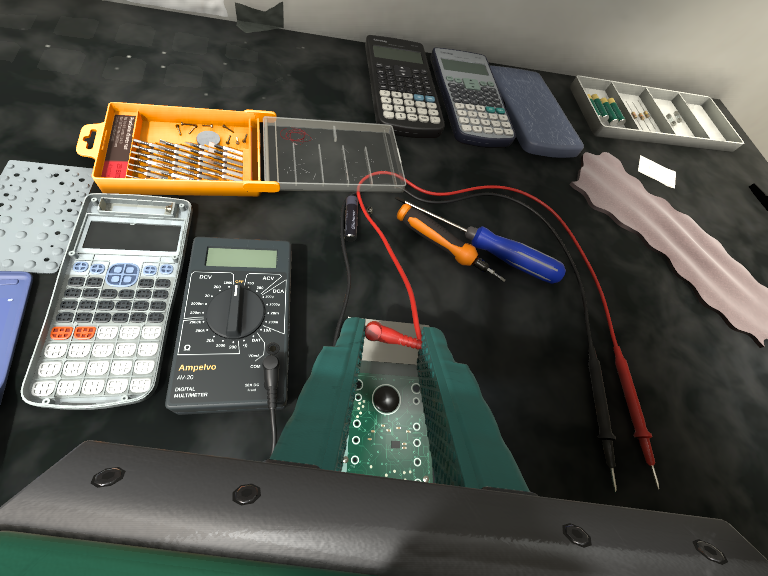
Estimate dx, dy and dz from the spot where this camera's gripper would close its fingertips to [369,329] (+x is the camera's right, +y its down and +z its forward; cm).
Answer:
(-1.2, -0.9, -1.2)

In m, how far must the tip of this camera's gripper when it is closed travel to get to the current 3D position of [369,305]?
0.09

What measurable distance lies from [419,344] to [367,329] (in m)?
0.03

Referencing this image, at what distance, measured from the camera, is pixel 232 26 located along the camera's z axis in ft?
1.37

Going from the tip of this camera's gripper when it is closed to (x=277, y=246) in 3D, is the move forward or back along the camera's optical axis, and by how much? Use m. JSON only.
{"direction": "forward", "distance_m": 0.069}

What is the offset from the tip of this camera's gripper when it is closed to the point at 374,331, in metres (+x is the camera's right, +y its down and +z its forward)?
(-0.009, -0.008, -0.012)

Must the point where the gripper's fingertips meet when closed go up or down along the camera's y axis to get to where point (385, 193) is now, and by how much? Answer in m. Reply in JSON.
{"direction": "up", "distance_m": 0.121}

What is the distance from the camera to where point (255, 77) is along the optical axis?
1.275 ft

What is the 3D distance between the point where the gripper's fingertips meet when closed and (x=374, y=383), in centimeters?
7.3

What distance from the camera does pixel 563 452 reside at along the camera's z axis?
0.28 metres

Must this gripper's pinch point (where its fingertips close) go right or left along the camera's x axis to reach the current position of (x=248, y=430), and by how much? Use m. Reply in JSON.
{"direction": "left", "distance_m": 0.091}

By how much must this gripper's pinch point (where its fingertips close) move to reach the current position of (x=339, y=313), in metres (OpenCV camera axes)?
(-0.039, -0.011, 0.081)

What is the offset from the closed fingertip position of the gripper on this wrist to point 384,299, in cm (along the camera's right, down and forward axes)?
(-0.4, -2.1, 9.5)

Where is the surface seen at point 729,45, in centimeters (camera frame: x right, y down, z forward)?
(48.6, -34.1, 52.0)

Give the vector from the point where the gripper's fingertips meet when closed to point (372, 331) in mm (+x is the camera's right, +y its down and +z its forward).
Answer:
(-10, -8, -12)

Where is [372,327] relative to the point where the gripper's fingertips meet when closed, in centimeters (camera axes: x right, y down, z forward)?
(-1.0, -1.0, -1.2)

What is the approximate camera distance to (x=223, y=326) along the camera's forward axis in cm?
23.7

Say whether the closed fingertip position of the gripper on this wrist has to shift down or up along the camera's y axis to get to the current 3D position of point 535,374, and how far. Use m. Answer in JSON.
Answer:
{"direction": "down", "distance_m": 0.040}
